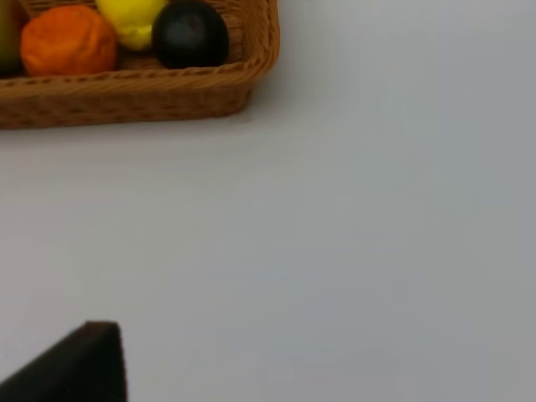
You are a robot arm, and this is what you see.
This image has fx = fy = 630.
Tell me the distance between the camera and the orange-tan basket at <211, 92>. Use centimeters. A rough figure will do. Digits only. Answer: 50
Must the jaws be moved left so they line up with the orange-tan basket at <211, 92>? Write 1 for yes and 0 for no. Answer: 1
